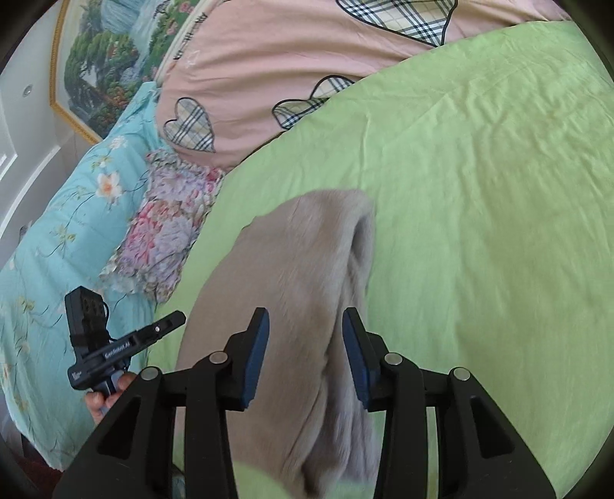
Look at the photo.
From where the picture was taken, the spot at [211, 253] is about 0.493 m away.
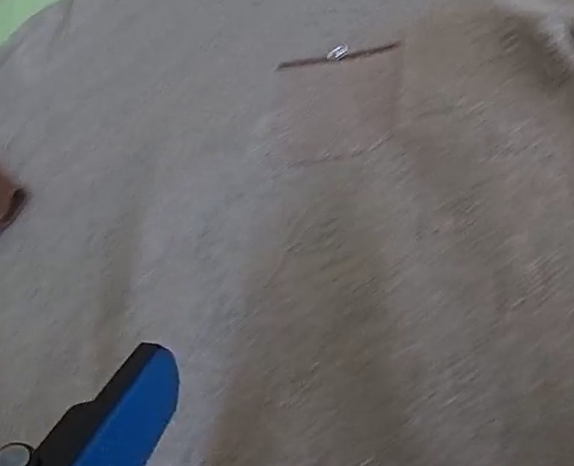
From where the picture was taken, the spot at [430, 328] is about 0.185 m away.
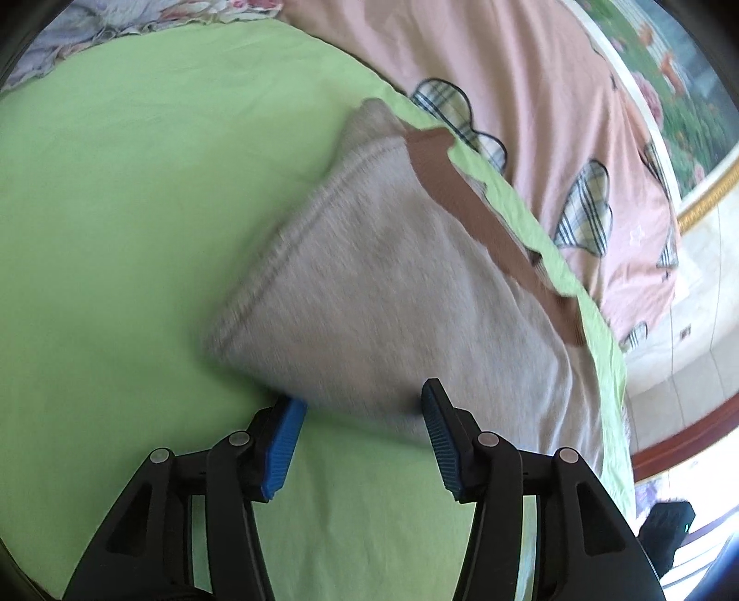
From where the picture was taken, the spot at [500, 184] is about 0.389 m away.
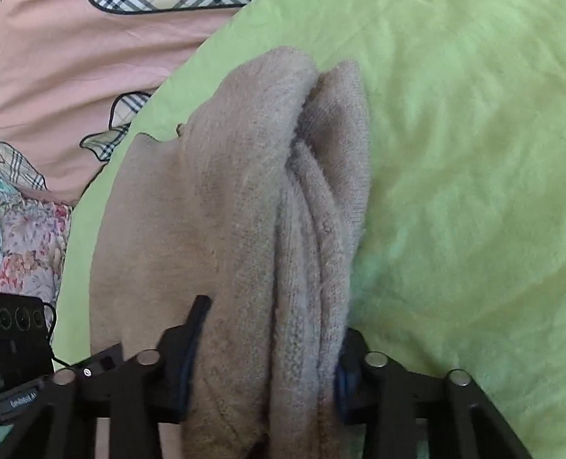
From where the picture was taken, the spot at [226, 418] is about 0.069 m away.
